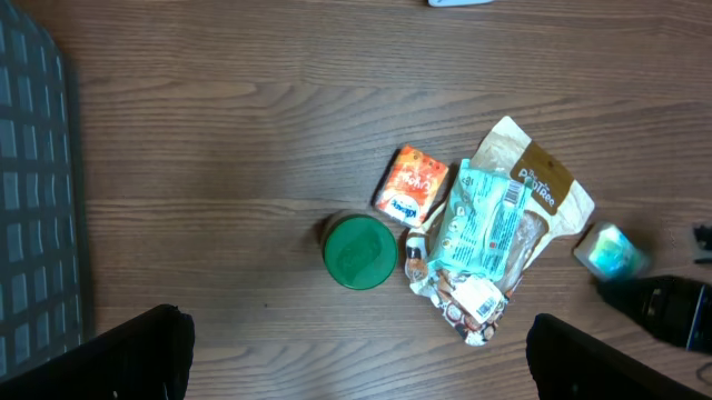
Distance of point (x=196, y=337) from camera < 23cm? Answer yes or no. No
Which is the more faraway one, point (x=188, y=28) or point (x=589, y=85)? Point (x=589, y=85) lies farther out.
Find out if point (x=235, y=33) is farther than 20cm from the camera
Answer yes or no. Yes
Depth of point (x=668, y=358) from the viewer? 46.2cm, roughly.
